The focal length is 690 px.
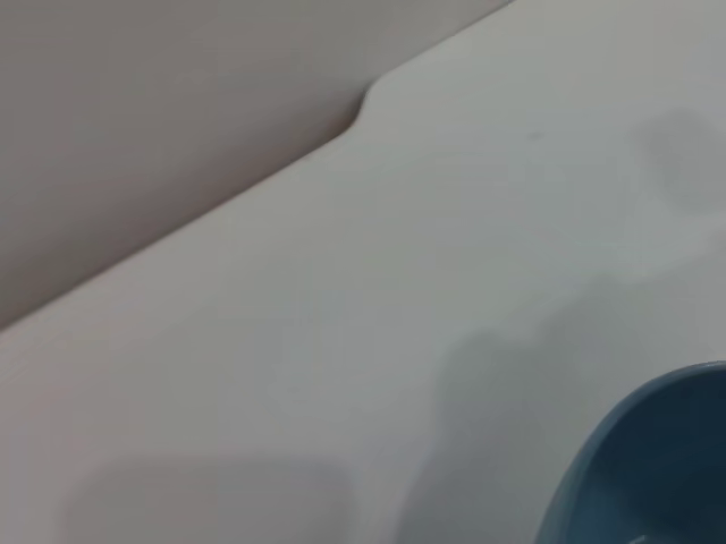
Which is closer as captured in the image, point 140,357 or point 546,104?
point 140,357

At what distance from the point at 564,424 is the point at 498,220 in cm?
11.8

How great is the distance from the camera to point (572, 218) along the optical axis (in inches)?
14.78

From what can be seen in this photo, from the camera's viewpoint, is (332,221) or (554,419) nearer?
(554,419)

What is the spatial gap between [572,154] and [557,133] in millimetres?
19

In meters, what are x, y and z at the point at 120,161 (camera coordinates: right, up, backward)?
(-0.109, 0.053, -0.323)

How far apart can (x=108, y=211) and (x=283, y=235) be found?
8.5 cm

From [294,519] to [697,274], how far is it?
238mm

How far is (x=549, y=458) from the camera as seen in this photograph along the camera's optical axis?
0.950ft

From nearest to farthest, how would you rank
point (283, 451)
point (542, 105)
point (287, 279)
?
point (283, 451)
point (287, 279)
point (542, 105)

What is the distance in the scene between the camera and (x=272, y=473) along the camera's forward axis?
276 mm

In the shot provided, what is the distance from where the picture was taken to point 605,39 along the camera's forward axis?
0.482 metres

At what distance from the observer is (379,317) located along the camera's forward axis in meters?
0.326

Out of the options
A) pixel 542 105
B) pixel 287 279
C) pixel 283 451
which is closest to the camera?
pixel 283 451

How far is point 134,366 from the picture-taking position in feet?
0.989

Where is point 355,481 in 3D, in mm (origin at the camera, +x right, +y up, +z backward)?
(0, -82, -277)

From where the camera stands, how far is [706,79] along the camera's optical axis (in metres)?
0.461

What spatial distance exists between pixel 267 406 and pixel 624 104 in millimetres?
300

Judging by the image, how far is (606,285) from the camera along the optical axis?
34.9 centimetres

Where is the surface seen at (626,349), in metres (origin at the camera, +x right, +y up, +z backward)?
(0.127, -0.035, -0.326)

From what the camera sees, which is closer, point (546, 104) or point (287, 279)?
point (287, 279)

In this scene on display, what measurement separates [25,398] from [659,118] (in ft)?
1.263

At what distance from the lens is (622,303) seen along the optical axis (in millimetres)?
342
